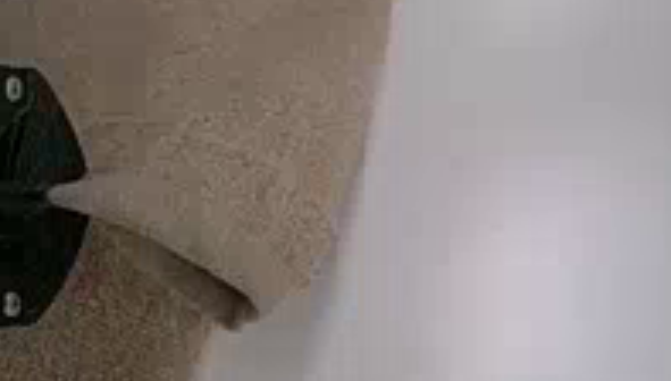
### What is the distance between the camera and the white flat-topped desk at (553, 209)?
17 inches

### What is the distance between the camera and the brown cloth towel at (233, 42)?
13 inches

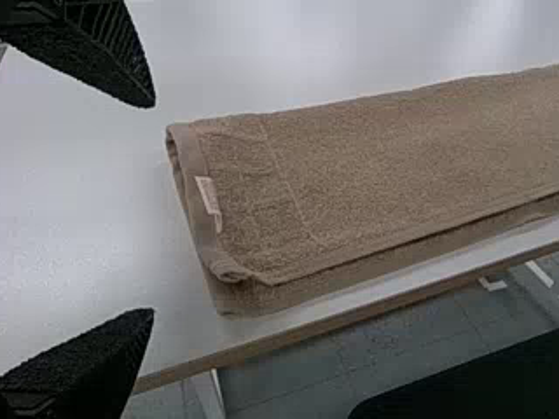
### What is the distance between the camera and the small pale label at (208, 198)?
9 inches

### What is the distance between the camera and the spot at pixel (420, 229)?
9 inches

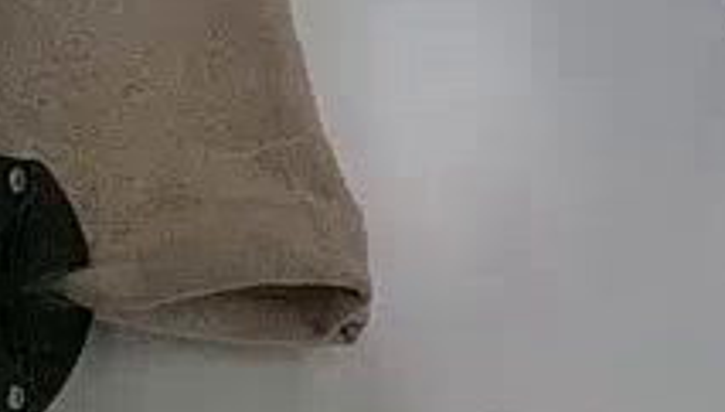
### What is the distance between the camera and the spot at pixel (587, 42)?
17 inches

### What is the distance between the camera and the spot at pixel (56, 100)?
10 inches

